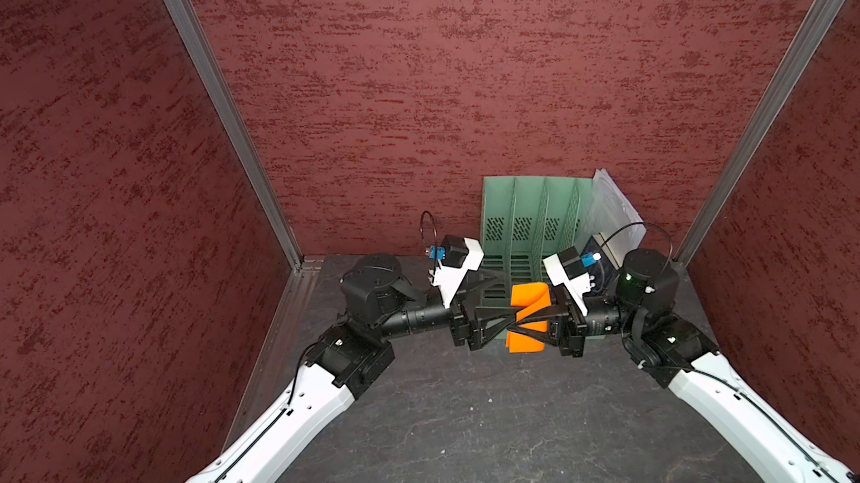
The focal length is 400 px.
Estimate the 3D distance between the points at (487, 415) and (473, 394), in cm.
5.9
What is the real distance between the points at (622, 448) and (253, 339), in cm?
93.2
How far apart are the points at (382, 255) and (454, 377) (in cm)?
55.2
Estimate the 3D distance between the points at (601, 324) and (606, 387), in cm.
46.6
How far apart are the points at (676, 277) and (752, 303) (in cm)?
62.8
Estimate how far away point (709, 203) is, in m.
1.083
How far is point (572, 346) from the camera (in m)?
0.558
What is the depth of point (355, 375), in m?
0.479
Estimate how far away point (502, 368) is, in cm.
99.8
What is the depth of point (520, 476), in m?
0.838
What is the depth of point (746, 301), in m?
0.989
